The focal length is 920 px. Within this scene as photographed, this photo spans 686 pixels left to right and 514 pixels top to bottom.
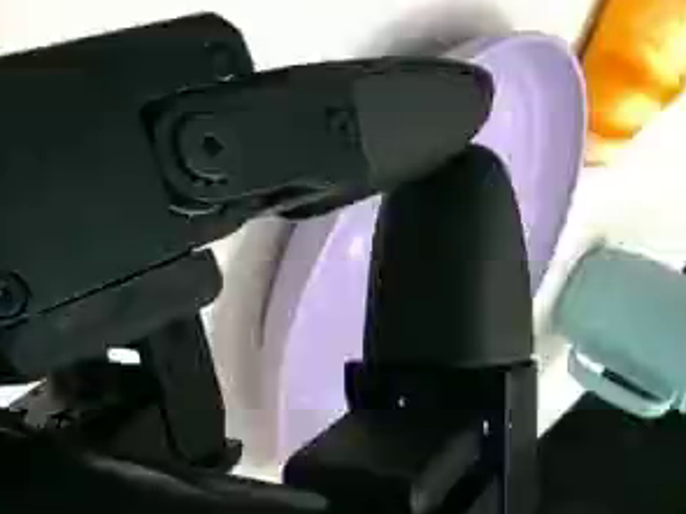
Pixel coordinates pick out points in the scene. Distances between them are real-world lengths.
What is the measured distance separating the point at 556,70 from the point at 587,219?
0.600 ft

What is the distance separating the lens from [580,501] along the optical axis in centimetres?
96.9

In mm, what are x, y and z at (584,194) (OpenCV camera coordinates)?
(136, -35, 509)

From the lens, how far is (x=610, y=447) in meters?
1.015

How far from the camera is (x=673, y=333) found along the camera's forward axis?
0.514m

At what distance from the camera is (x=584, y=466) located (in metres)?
0.998

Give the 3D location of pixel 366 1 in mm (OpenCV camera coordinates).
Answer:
(7, -77, 283)

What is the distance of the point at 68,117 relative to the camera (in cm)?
7.7

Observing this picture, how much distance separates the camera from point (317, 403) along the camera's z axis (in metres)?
0.357

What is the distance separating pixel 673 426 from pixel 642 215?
1.677 feet

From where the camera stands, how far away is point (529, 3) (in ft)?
1.197

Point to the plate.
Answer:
(317, 315)

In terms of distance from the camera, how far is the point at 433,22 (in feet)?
1.041

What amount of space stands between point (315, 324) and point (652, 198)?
363mm
